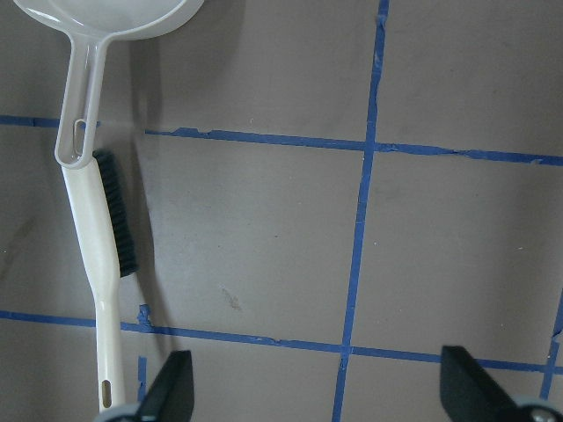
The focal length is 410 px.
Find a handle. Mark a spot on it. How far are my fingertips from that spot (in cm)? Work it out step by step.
Where the fingertips would meet: pixel (313, 358), depth ≈ 16.0 cm
Handle: pixel (81, 101), depth ≈ 38.4 cm
Forward = object depth - fingertip depth = 38.4 - 16.0 = 22.4 cm
Right of the fingertips ≈ -20.2 cm
Down from the fingertips ≈ -16.1 cm
Distance = √(forward² + right² + down²) = √(22.4² + (-20.2)² + (-16.1)²) = 34.2 cm
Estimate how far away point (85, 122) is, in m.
0.384
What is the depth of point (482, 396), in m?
0.114
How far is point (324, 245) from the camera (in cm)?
46.6
